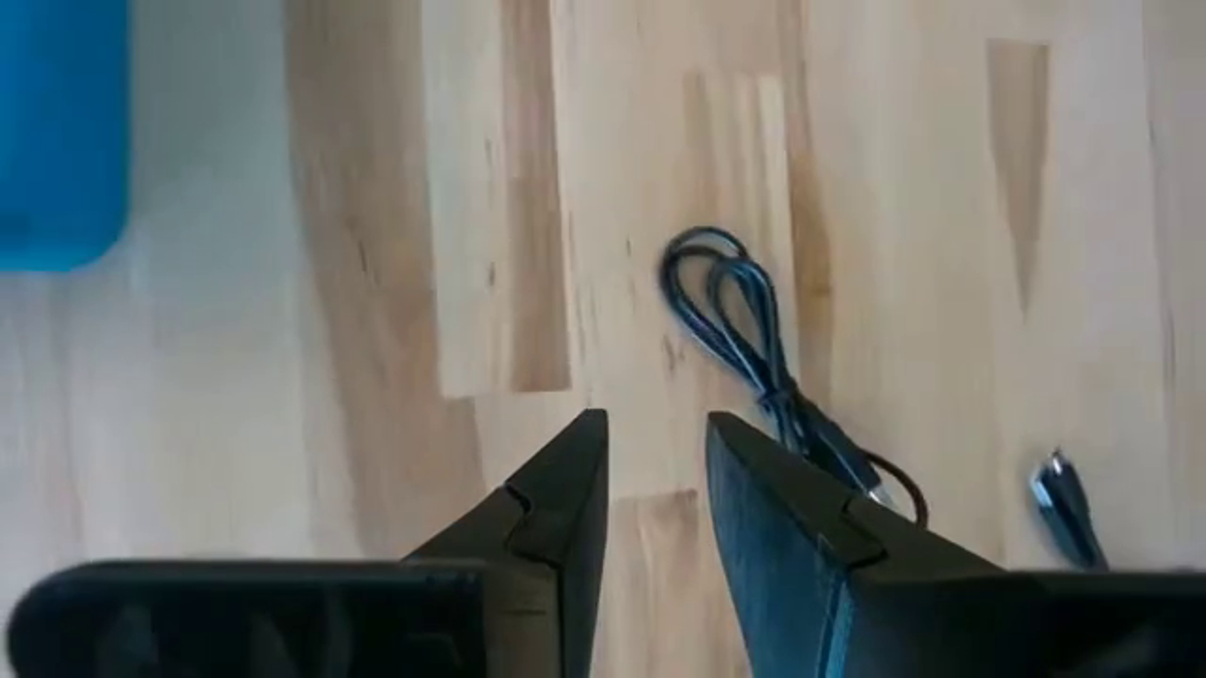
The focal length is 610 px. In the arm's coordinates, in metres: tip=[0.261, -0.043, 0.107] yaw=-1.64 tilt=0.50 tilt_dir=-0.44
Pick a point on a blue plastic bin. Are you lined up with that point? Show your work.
Blue plastic bin: at (65, 36)
Spot straight below the gripper: (575, 432)
Gap right in the image ≈ -0.143 m
Gap up in the image ≈ 0.105 m
Image right, in the arm's axes = (cos(yaw), sin(yaw)) = (cos(-1.64), sin(-1.64)) = (-0.069, -0.998)
Image up, in the arm's axes = (-sin(yaw), cos(yaw)) = (0.998, -0.069)
Move = gap right × image right + gap up × image up = -0.143 × (-0.069, -0.998) + 0.105 × (0.998, -0.069) = (0.115, 0.135) m
Goal = tip + move = (0.261, -0.043) + (0.115, 0.135) = (0.376, 0.092) m
Length of the move = √(0.115² + 0.135²) = 0.177 m
Lined up (within 0.02 m)? 0.177 ≥ 0.02, so no
